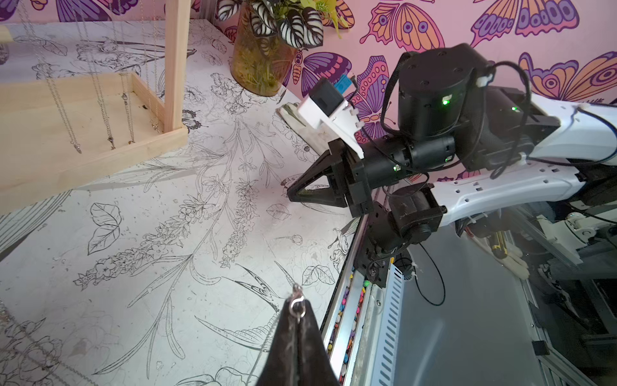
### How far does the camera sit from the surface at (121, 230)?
I'd estimate 28.2 cm.

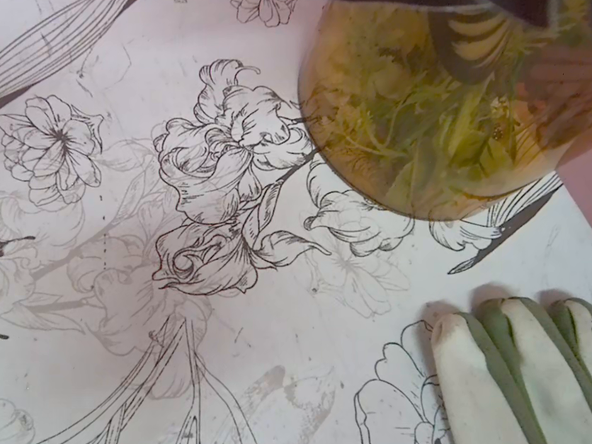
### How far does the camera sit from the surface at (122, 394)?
I'd estimate 20.2 cm.

